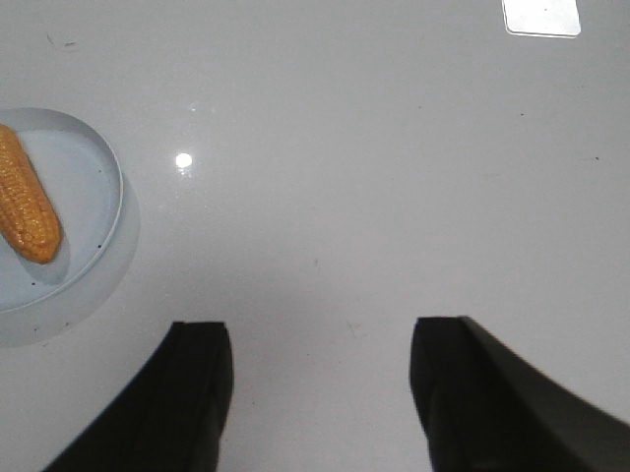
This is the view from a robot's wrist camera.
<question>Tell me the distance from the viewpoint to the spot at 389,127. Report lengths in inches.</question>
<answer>It's roughly 18.1 inches from the lens.</answer>
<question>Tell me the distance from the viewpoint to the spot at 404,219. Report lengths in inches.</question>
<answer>It's roughly 16.7 inches from the lens.</answer>
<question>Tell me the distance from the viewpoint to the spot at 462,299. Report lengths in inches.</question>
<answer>It's roughly 15.7 inches from the lens.</answer>
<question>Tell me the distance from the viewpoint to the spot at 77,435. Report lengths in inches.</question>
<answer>It's roughly 13.6 inches from the lens.</answer>
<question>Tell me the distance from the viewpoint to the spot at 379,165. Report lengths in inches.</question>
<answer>It's roughly 17.5 inches from the lens.</answer>
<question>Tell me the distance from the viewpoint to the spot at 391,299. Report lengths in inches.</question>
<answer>It's roughly 15.6 inches from the lens.</answer>
